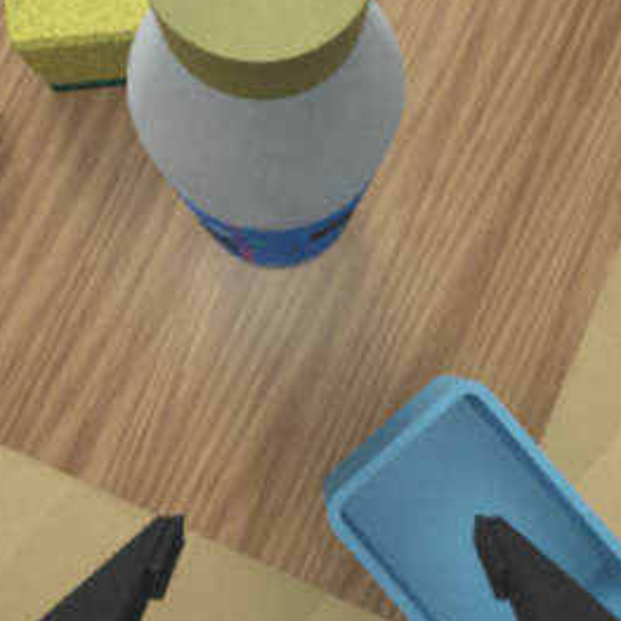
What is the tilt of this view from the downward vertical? 3 deg
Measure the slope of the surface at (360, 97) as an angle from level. 65 deg
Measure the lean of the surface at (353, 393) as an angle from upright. 90 deg
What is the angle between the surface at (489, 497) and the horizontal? 0 deg
